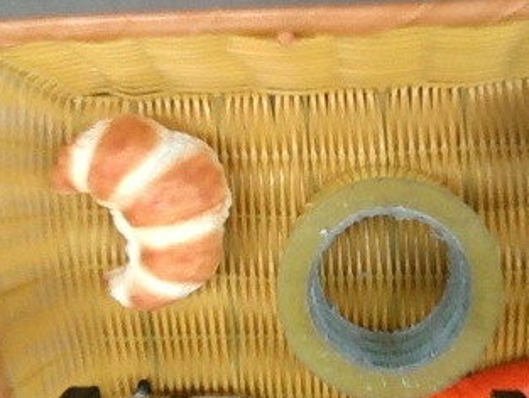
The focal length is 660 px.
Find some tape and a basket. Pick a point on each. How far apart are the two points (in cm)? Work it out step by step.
Tape: at (404, 363), depth ≈ 33.2 cm
Basket: at (315, 95), depth ≈ 35.2 cm
Offset across the image ≈ 14.5 cm
Depth offset = 35.2 − 33.2 = 2.0 cm
Distance = √(offset across the image² + depth offset²) = √(14.5² + 2.0²) = 14.6 cm
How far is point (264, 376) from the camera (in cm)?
37.4
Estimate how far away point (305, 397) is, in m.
0.376
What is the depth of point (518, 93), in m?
0.350
